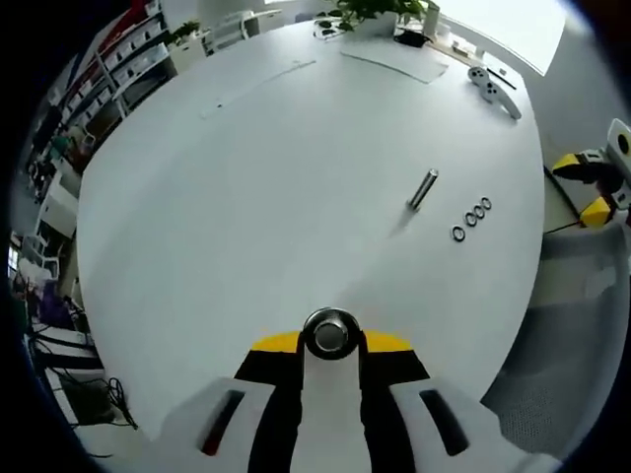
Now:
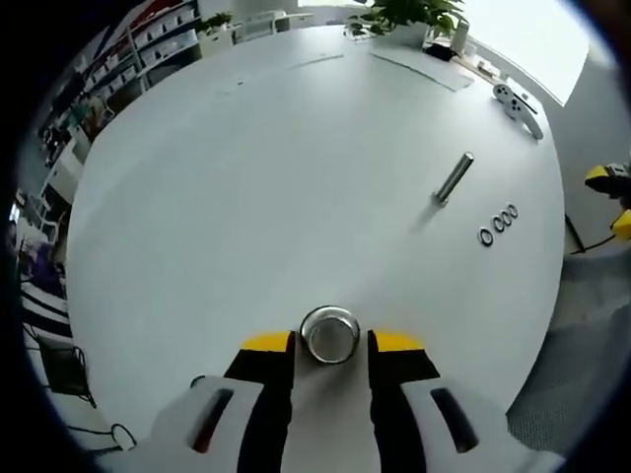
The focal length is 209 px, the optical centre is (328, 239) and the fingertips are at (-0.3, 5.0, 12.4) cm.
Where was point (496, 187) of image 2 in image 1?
[470, 181]
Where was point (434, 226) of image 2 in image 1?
[410, 229]
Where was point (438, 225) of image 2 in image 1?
[413, 229]
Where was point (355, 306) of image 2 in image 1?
[348, 306]
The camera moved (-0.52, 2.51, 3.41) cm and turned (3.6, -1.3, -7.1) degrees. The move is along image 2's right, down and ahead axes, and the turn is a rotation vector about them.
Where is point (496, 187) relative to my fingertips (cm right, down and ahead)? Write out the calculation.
In image 1: (470, 181)
Lens distortion: too large to triangulate
Depth ~ 18.9 cm
Right of the camera ~ 20.6 cm
Down from the camera ~ -6.4 cm
Offset = (right, down, depth) - fingertips = (20.6, -6.4, 18.9) - (-0.3, 5.0, 12.4) = (20.9, -11.4, 6.5) cm
Between the fingers? no
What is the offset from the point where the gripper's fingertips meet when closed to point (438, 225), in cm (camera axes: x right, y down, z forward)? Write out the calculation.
In image 1: (413, 229)
Lens distortion: small
Without the rotation = (413, 229) rotated by (-3.6, 1.3, 7.1) degrees = (418, 253)
Disparity in y = 253 - 225 = 28 px
Pixels from centre = 253 - 239 = 14 px
Depth = (focal length * move down - pixels from centre * move ahead) / disparity = (209 * 2.51 - 14 * 3.41) / 28 = (524.59 - 47.74) / 28 = 476.85 / 28 = 17.0 cm
Right of the camera ~ 9.9 cm
Down from the camera ~ -1.3 cm
Offset = (right, down, depth) - fingertips = (9.9, -1.3, 17.0) - (-0.3, 5.0, 12.4) = (10.2, -6.3, 4.6) cm
Between the fingers? no
